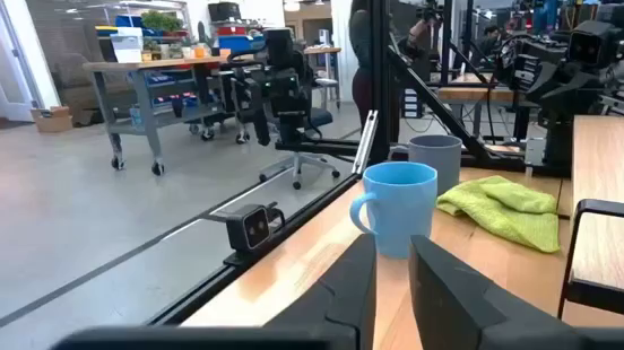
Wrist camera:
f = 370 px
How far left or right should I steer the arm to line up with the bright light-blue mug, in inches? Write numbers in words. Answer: Right by one inch.
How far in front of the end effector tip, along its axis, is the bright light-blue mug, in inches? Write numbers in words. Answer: Eleven inches.
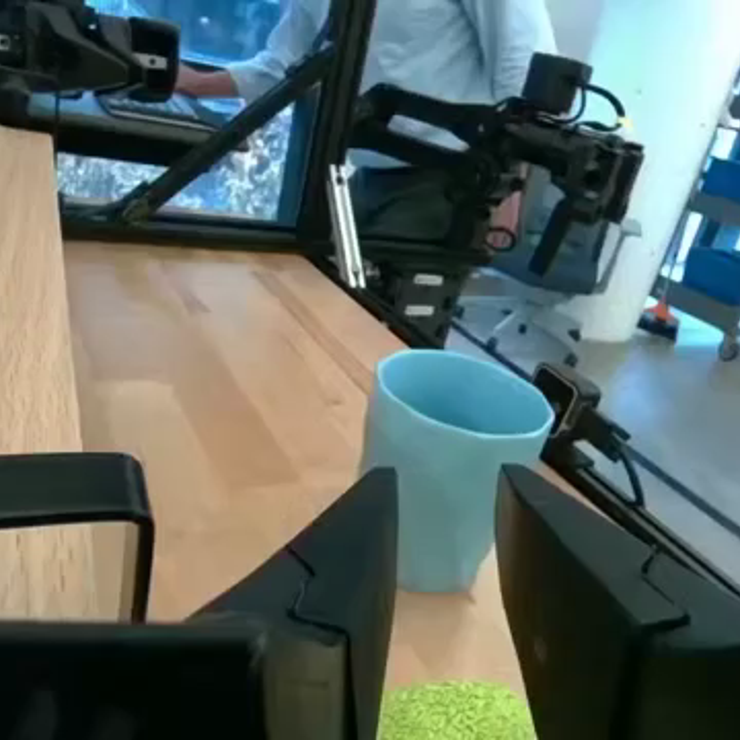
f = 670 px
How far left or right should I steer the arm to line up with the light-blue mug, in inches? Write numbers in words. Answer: Right by one inch.
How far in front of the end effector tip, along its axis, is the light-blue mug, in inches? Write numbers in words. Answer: Seven inches.
